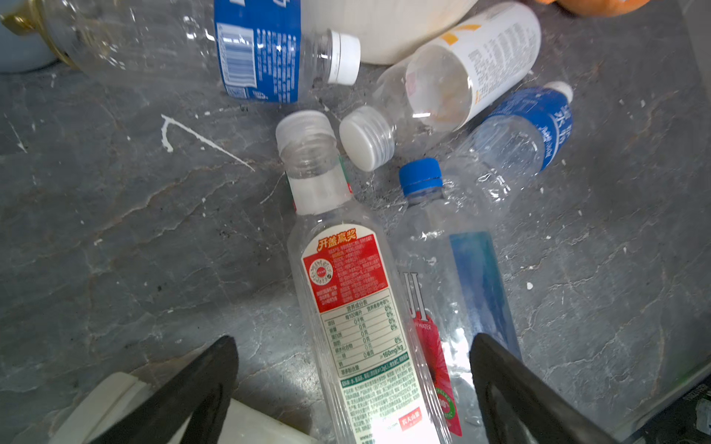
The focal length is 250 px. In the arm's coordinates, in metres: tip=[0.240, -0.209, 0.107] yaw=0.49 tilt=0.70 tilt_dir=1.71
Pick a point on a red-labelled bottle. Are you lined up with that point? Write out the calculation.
Red-labelled bottle: pixel (357, 300)
Spot straight below the gripper: (333, 329)
Error right in the image ≈ 0.012 m
Error up in the image ≈ 0.013 m
Image right, in the arm's axes = (cos(yaw), sin(yaw)) = (cos(0.49), sin(0.49)) = (0.882, 0.471)
Image up, in the arm's axes = (-sin(yaw), cos(yaw)) = (-0.471, 0.882)
Move = error right · image right + error up · image up = 0.012 · (0.882, 0.471) + 0.013 · (-0.471, 0.882) = (0.004, 0.017) m
New position = tip + move = (0.240, -0.209) + (0.004, 0.017) = (0.244, -0.192) m
Length of the move = √(0.004² + 0.017²) = 0.017 m
Lined up (within 0.02 m)? 0.017 < 0.02, so yes
